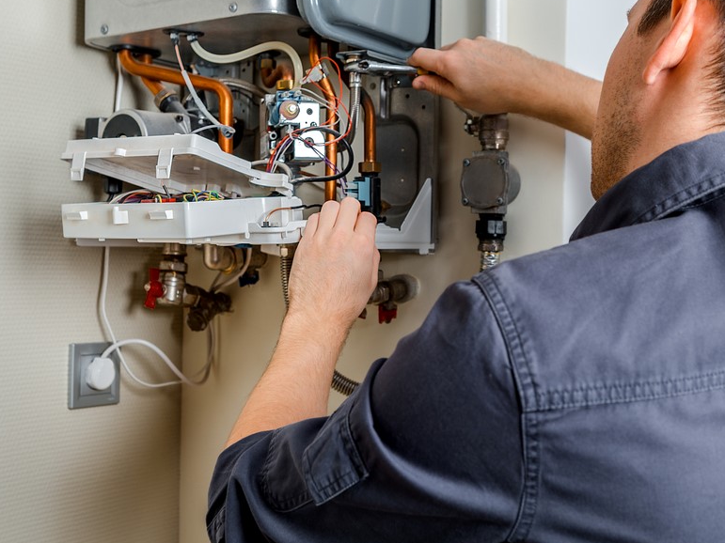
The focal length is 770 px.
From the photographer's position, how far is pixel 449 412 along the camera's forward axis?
54 centimetres

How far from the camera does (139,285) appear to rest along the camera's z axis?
1.36 m

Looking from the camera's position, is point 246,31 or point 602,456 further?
point 246,31

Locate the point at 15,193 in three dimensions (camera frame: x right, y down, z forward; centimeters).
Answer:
(-53, -12, 116)

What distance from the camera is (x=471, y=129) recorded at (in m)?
1.10

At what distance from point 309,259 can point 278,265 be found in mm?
446

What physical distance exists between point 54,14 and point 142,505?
2.82 ft

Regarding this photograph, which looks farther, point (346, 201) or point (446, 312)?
point (346, 201)

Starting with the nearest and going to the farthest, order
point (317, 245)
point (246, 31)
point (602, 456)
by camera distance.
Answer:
point (602, 456)
point (317, 245)
point (246, 31)

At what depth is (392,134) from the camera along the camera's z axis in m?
1.21

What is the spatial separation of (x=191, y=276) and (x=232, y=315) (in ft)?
0.38

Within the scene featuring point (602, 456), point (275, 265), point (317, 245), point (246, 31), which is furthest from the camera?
point (275, 265)

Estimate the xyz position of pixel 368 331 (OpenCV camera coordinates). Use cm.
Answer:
(1, 10, 125)

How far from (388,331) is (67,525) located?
0.63m

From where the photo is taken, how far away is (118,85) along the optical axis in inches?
50.5

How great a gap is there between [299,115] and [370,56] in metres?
0.15

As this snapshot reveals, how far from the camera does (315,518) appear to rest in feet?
2.01

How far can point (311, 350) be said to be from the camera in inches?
33.3

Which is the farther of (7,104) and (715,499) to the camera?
(7,104)

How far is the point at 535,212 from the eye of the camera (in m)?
1.07

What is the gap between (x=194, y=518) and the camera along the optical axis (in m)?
1.44

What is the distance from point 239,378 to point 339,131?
54 cm

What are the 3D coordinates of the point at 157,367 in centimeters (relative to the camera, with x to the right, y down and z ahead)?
(-38, 18, 141)
